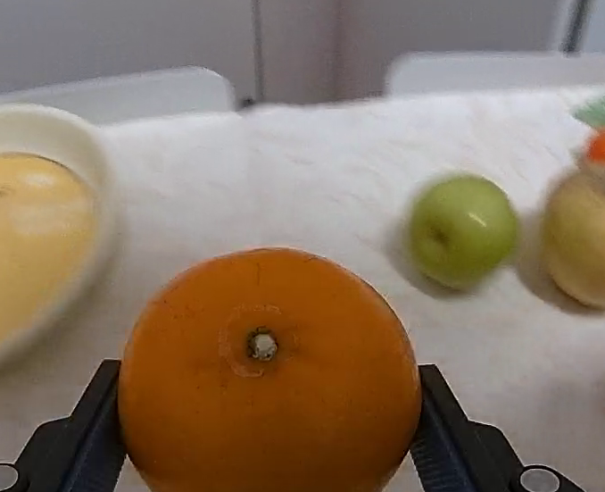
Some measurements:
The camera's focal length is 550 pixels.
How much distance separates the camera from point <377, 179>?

Approximately 31.1 cm.

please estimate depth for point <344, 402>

Approximately 8.8 cm.

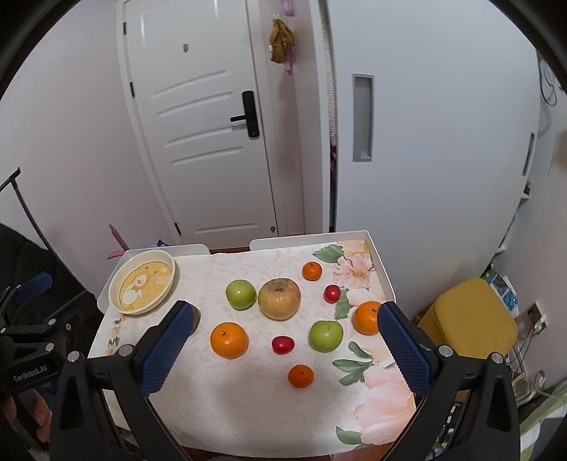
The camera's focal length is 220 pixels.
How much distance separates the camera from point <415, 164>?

Approximately 43.9 cm.

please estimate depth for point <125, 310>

Approximately 38.4 cm.

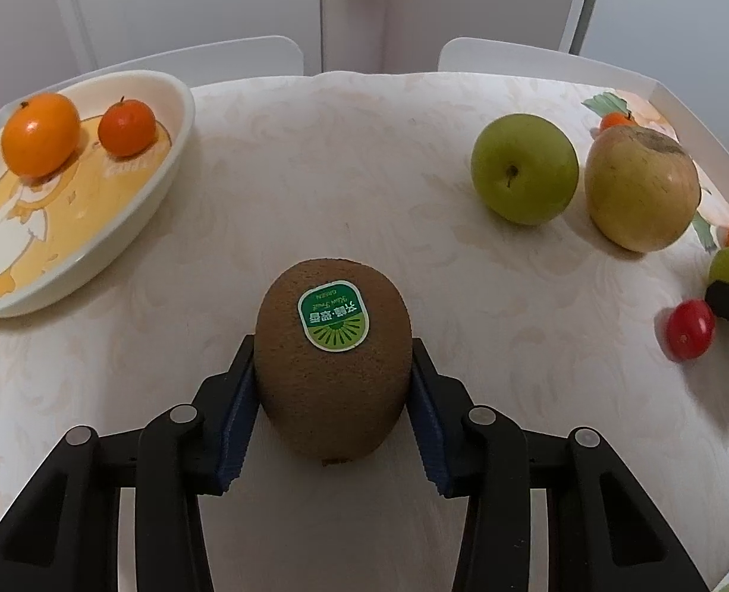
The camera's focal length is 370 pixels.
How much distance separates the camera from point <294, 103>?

Approximately 21.0 cm.

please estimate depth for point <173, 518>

Approximately 4.9 cm.

